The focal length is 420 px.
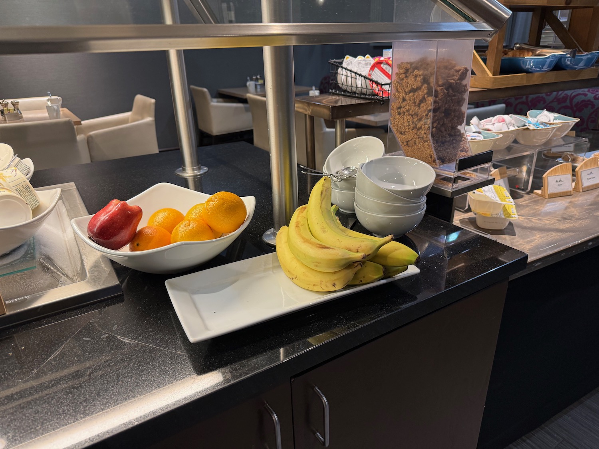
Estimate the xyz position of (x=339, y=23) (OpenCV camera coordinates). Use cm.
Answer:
(5, -23, 48)

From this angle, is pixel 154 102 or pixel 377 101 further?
pixel 154 102

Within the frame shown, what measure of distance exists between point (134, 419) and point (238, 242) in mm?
371

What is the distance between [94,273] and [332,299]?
1.13 feet

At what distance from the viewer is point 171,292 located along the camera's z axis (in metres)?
0.53

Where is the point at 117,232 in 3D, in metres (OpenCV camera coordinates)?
(-0.25, 0.01, 0.56)

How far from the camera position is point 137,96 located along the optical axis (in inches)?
134

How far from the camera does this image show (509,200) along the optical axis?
40.9 inches

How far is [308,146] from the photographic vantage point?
1676 millimetres

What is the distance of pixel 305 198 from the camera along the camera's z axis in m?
0.91

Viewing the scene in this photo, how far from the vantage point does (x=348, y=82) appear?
146cm

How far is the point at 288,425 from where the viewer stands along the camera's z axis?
21.1 inches

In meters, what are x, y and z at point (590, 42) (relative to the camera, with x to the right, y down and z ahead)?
(0.89, -0.55, 1.27)

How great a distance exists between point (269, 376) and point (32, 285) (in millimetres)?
368

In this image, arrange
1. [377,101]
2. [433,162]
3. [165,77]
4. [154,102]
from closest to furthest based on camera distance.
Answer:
1. [433,162]
2. [377,101]
3. [154,102]
4. [165,77]

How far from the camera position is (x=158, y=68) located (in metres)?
4.16

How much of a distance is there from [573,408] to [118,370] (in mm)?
1395

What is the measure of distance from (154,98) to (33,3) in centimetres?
423

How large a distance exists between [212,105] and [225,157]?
2819mm

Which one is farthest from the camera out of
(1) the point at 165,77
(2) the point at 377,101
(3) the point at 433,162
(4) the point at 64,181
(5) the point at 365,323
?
(1) the point at 165,77

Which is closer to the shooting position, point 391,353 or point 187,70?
point 391,353

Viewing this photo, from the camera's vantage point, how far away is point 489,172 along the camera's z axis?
2.82 ft

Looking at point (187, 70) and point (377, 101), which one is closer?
point (377, 101)
